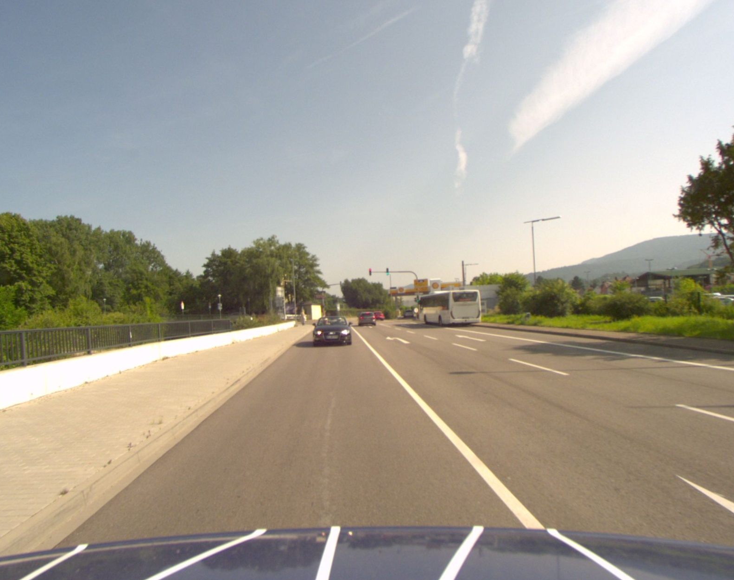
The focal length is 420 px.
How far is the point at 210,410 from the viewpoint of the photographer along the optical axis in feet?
22.8

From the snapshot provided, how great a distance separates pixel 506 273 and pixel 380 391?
51.7 m

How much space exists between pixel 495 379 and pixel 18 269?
2753 inches

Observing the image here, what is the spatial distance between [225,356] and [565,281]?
2683cm

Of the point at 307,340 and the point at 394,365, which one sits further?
the point at 307,340

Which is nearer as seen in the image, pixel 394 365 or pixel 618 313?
pixel 394 365

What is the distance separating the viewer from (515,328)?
92.6ft

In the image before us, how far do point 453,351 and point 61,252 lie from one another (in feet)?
229

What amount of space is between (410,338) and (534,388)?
1469 cm

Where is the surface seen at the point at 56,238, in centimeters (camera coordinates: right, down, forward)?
(-4882, -808, 6304)

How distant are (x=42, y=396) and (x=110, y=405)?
1673 millimetres

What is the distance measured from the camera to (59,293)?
215ft

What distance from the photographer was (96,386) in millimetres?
9507

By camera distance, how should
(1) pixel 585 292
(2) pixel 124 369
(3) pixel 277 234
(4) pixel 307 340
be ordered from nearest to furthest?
(2) pixel 124 369
(4) pixel 307 340
(1) pixel 585 292
(3) pixel 277 234

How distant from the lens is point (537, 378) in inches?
387

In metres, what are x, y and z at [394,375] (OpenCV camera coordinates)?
(0.64, 2.18, 10.70)

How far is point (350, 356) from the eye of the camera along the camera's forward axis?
601 inches

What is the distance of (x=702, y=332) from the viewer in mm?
16777

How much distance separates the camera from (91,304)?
30.5m

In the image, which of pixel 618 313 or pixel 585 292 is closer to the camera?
pixel 618 313

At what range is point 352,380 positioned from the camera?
10.1m

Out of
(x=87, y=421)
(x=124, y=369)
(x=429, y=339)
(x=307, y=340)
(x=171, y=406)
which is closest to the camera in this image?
(x=87, y=421)

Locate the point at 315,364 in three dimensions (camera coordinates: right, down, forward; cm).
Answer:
(-173, 240, 1325)
